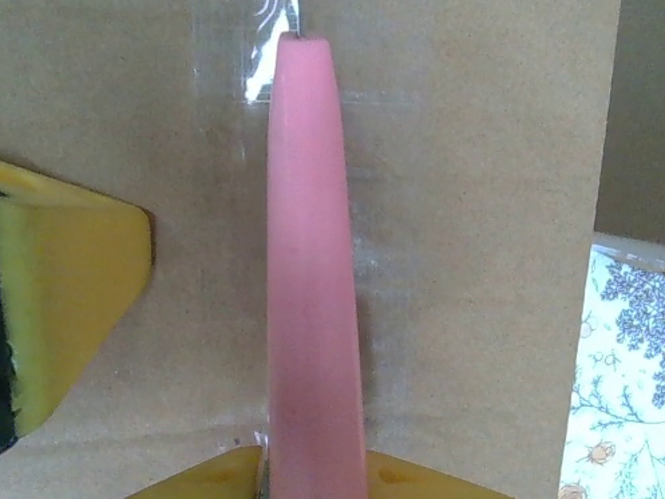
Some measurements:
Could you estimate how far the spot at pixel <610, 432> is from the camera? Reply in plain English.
The camera is 35.1 centimeters from the spot at pixel <610, 432>.
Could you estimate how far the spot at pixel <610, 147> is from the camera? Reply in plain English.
The camera is 20.8 centimeters from the spot at pixel <610, 147>.
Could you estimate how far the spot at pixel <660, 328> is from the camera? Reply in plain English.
The camera is 34.6 centimeters from the spot at pixel <660, 328>.
